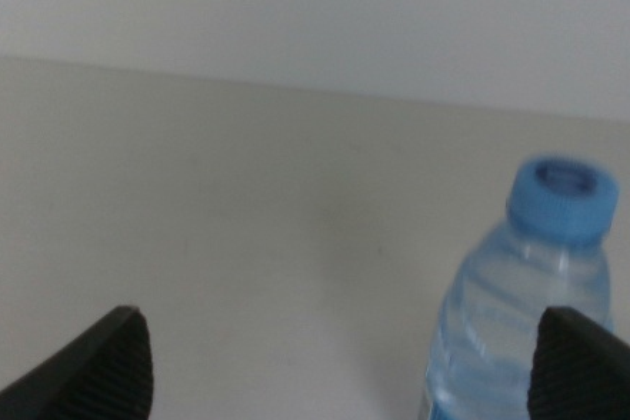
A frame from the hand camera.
Operator: How far past the fingertips, in the pointing direction, is the bottle near (512, 313)? Reply in plain English.
Robot: The approach-axis offset between the TCP and the bottle near (512, 313) is 0.078m.
Operator: Which way should the end effector shift to line up with the bottle near (512, 313), left or right? Reply in plain English.
Robot: To grasp the bottle near (512, 313), the jaws have to slide right.
